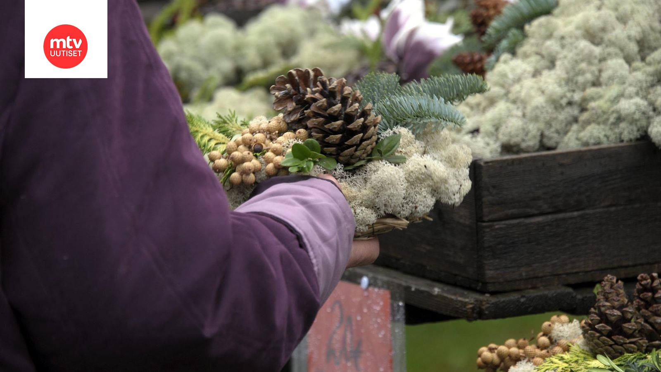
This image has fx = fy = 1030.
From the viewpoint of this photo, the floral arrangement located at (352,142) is 100.1 centimeters away.
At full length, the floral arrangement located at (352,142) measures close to 27.0 centimeters.
